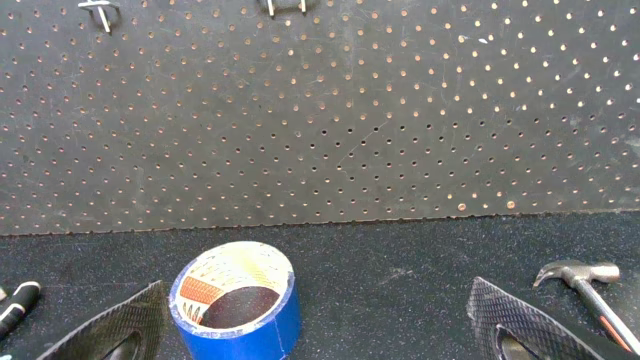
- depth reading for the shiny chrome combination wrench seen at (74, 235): Not in view
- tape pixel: (237, 301)
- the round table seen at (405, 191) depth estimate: No round table in view
